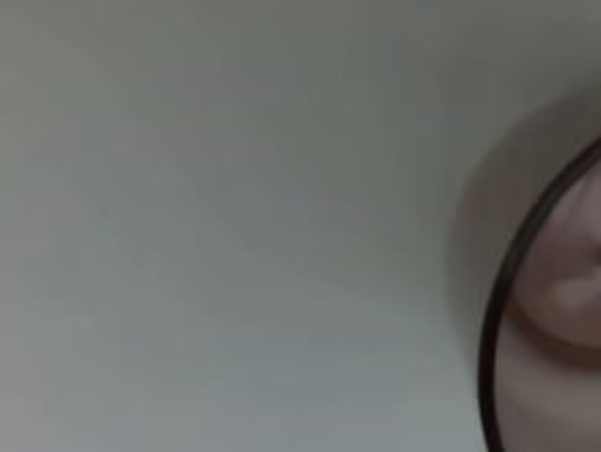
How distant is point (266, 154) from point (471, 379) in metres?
0.062

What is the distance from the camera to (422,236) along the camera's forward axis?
0.815 feet

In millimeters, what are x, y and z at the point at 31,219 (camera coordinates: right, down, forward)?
(-53, -1, 252)

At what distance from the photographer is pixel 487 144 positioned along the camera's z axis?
246 millimetres

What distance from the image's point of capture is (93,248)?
9.94 inches

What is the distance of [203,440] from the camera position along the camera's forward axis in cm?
25.5

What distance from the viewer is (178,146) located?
9.83 inches

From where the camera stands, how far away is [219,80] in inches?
9.76

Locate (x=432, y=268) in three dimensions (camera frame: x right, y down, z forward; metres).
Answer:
(0.026, 0.009, 0.249)

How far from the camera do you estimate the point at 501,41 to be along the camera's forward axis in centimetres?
24.4

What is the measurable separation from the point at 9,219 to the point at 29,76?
28 mm

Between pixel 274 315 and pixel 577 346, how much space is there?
6.1 centimetres

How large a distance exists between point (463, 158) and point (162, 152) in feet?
0.195

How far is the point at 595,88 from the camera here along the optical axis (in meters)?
0.243

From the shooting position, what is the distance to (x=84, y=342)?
0.834ft

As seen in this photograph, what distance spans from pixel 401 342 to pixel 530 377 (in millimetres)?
28

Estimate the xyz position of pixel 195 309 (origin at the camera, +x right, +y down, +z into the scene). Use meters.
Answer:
(-0.021, 0.017, 0.252)

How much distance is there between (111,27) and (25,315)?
6.0cm
